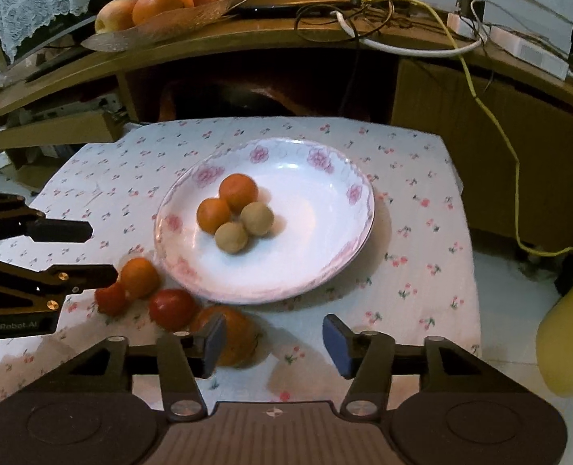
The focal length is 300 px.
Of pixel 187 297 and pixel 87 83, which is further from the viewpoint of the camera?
pixel 87 83

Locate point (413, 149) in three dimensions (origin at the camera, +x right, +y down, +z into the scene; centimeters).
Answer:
(14.8, -9.8, 31.9)

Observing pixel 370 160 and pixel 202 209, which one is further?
pixel 370 160

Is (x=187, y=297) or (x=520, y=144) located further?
(x=520, y=144)

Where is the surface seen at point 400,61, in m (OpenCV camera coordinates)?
(0.134, -0.201, 0.292)

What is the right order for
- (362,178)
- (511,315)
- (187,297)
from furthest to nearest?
1. (511,315)
2. (362,178)
3. (187,297)

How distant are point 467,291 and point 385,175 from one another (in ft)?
0.475

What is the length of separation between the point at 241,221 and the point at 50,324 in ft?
0.533

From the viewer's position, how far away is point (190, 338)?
9.2 cm

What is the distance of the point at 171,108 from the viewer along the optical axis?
0.441 m

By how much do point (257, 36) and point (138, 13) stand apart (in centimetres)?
16.9

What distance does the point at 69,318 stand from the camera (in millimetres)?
217

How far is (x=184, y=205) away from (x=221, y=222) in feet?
0.169

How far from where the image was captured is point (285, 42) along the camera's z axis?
0.297m

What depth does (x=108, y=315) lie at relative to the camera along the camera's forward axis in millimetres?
217

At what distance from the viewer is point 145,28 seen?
284mm

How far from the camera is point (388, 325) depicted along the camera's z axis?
0.192 metres

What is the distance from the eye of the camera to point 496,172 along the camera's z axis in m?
0.332

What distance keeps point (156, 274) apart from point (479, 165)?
0.405m

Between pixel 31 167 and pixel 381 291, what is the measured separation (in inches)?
41.27

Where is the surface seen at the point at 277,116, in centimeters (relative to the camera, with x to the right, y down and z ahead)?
(-1.1, -15.8, 38.7)

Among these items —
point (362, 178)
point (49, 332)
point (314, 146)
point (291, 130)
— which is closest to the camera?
point (49, 332)

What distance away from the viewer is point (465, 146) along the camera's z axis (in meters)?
0.330
